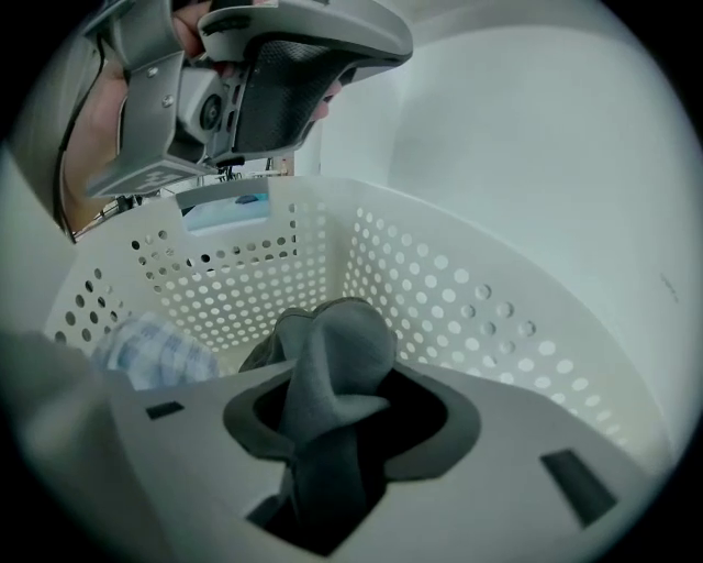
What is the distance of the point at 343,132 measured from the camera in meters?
0.28

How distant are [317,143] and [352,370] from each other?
0.42m

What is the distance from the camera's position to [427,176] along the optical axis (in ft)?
0.98

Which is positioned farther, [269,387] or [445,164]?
[445,164]

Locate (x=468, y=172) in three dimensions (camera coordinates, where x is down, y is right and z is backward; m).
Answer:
(-0.183, 0.203, -0.222)

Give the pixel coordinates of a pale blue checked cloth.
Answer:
(149,352)

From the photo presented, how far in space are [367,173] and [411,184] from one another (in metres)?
0.11

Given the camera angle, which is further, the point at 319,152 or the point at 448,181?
the point at 319,152

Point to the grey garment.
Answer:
(334, 352)

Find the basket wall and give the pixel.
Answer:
(441, 297)

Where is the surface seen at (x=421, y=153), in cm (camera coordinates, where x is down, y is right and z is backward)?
(-26.7, 15.0, -29.0)

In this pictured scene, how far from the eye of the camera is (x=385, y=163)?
367 millimetres

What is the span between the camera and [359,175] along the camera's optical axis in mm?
363

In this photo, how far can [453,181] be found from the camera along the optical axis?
0.25 metres

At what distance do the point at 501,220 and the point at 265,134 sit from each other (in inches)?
12.39

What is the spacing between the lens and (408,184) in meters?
0.35

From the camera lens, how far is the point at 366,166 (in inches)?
13.98

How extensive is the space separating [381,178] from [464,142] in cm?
22.0

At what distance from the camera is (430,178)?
11.58 inches

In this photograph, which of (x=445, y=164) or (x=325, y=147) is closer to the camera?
(x=445, y=164)
